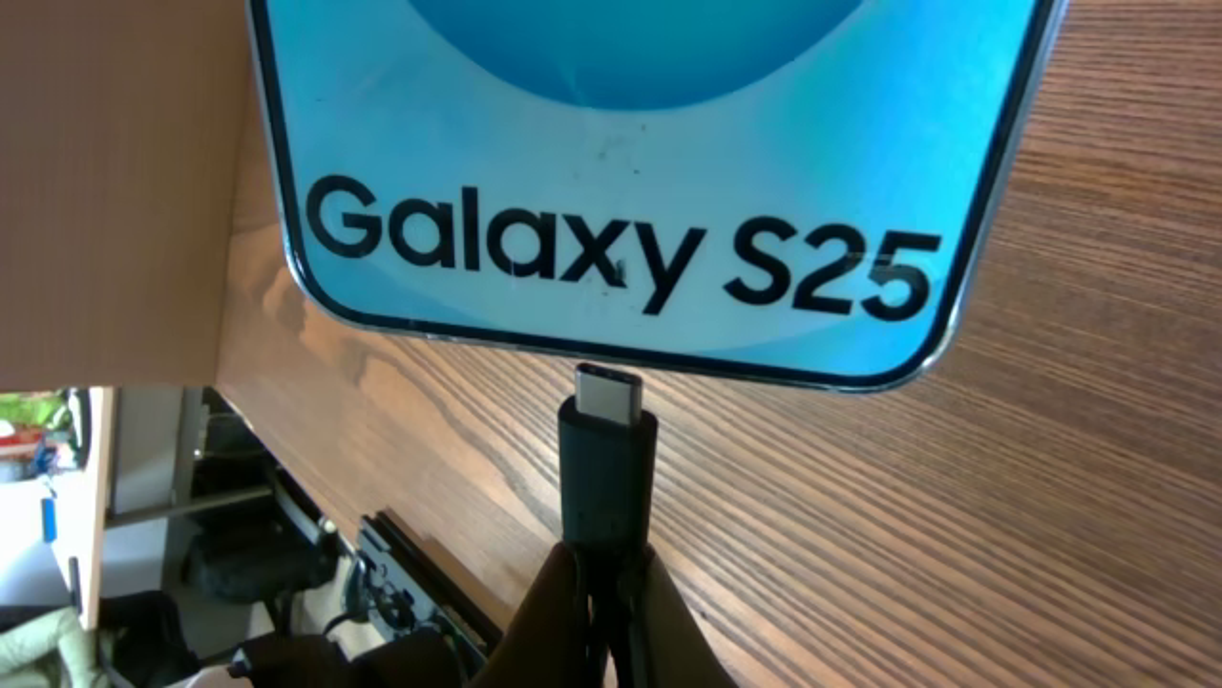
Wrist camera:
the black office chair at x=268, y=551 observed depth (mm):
2071
